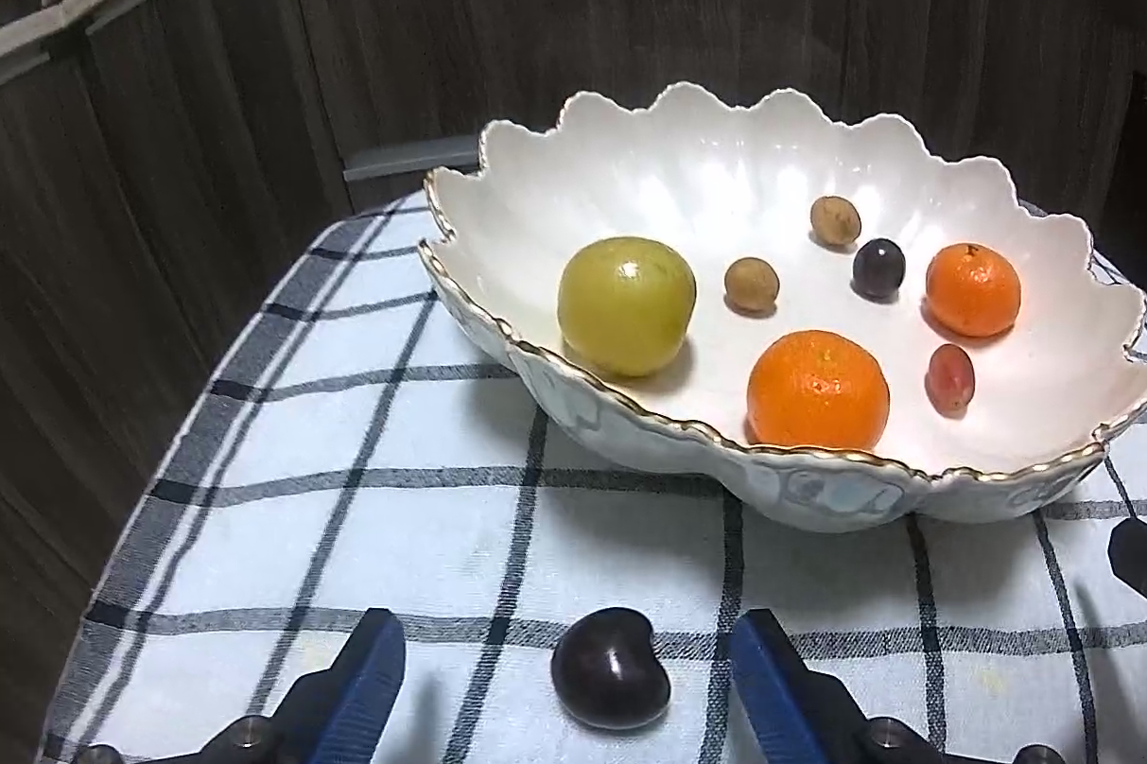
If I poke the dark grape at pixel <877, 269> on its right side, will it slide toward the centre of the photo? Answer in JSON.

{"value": "yes"}

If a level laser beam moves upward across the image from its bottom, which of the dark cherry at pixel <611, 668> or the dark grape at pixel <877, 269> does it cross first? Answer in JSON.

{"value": "the dark cherry"}

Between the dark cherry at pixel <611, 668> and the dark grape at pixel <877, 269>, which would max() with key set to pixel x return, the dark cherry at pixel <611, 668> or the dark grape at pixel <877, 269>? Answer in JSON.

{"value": "the dark grape"}

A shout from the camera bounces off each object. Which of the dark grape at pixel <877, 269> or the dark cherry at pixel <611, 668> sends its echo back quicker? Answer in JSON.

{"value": "the dark cherry"}

